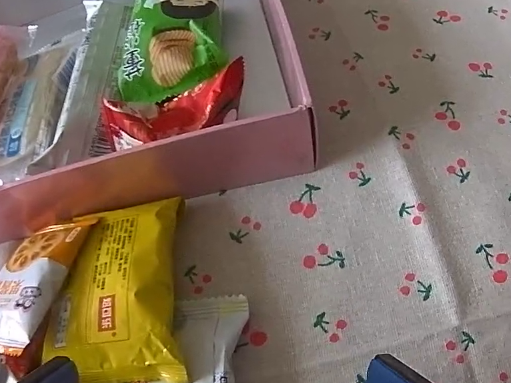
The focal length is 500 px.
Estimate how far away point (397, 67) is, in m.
0.241
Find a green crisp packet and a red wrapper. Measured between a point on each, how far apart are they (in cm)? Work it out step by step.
Green crisp packet: at (174, 35), depth ≈ 23.2 cm
Red wrapper: at (174, 109), depth ≈ 21.9 cm
Difference in the image plane ≈ 4.3 cm
Depth difference = 23.2 - 21.9 = 1.3 cm
Total distance = √(difference in the image plane² + depth difference²) = √(4.3² + 1.3²) = 4.5 cm
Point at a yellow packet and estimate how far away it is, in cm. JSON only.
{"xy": [128, 295], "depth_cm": 18.7}
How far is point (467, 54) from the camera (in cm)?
23.5
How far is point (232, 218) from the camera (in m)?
0.226
